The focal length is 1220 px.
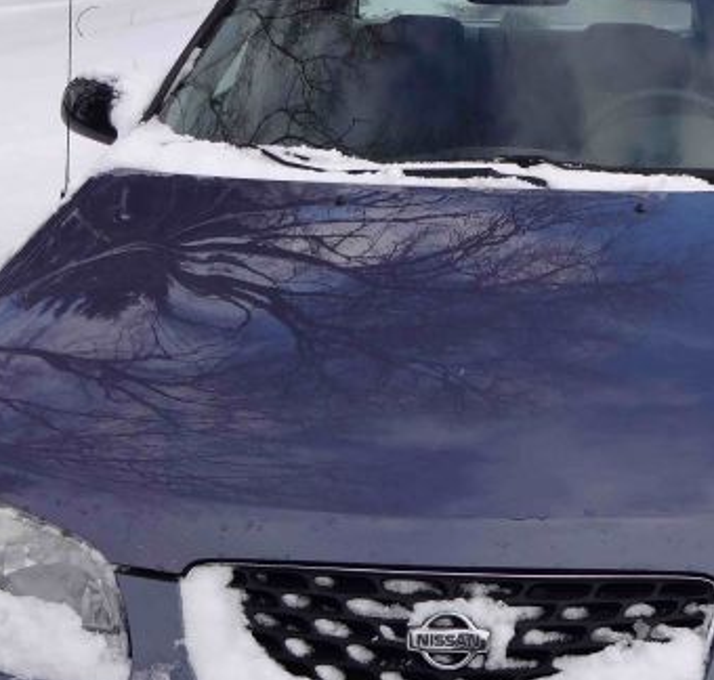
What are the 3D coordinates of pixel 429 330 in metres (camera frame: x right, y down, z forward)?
(0.11, -0.01, 1.85)

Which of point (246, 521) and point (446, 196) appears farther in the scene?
point (446, 196)

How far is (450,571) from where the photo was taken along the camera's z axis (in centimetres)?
146

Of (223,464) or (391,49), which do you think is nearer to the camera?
(223,464)

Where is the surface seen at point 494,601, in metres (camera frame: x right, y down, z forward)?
(0.17, 0.32, 1.46)

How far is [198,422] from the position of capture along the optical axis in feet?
5.51

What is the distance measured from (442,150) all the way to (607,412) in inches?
42.8

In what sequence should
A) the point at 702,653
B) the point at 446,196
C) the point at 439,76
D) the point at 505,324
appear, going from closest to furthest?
the point at 702,653 → the point at 505,324 → the point at 446,196 → the point at 439,76

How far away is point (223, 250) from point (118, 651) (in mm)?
840

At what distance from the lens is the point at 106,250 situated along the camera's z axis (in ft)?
7.30

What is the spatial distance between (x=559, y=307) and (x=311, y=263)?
1.43 ft

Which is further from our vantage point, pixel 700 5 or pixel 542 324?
pixel 700 5

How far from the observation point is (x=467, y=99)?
2.74m

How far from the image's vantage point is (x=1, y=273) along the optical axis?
7.29ft

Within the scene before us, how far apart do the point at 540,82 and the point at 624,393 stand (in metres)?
1.25

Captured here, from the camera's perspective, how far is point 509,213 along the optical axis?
7.45ft

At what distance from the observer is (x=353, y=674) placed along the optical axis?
1475 mm

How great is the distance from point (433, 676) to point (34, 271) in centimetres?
111

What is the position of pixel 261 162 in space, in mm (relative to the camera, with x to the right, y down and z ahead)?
(-194, -363, 2571)

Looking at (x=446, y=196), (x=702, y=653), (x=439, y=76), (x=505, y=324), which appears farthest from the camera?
(x=439, y=76)

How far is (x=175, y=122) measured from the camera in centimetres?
285

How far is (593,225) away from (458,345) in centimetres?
54

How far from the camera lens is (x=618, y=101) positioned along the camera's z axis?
2723mm
